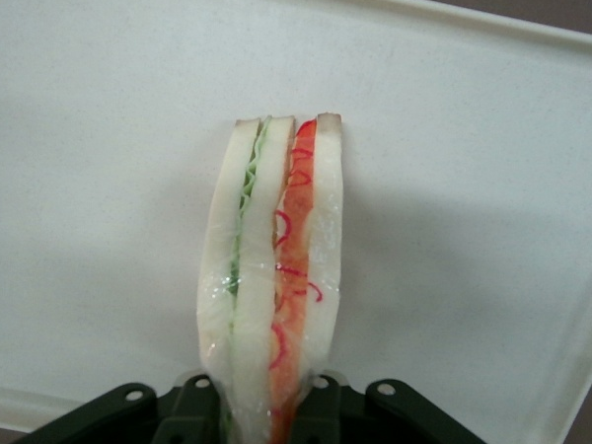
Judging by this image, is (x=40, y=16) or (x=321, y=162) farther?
(x=40, y=16)

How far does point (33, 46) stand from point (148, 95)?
0.058 m

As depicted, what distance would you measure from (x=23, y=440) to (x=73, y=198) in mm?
136

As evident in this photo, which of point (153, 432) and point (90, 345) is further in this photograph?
point (90, 345)

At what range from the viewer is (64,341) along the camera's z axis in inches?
8.70

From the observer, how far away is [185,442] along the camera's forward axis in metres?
0.084

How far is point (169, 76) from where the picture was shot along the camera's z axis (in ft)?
0.601

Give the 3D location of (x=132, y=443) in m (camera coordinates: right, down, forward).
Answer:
(-0.045, 0.061, 0.103)

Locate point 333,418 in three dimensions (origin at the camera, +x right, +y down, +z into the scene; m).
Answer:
(0.009, 0.049, 0.094)

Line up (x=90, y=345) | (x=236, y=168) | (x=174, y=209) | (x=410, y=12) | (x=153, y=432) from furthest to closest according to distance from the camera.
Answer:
(x=90, y=345) → (x=174, y=209) → (x=410, y=12) → (x=236, y=168) → (x=153, y=432)

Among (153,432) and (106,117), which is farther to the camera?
(106,117)

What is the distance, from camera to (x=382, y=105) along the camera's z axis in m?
0.182

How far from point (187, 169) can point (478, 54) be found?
14.7 cm

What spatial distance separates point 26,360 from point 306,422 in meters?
0.215

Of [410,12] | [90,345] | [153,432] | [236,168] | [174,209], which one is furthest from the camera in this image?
[90,345]

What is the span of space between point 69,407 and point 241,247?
0.642 feet

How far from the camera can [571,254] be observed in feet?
0.642

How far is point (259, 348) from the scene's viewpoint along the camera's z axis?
11.0 cm

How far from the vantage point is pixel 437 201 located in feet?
0.629

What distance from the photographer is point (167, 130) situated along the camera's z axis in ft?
0.621

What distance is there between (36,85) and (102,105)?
3.3 centimetres

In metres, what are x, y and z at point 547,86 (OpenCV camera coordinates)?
(0.116, -0.063, 0.177)

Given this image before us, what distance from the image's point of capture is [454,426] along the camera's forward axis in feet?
0.312
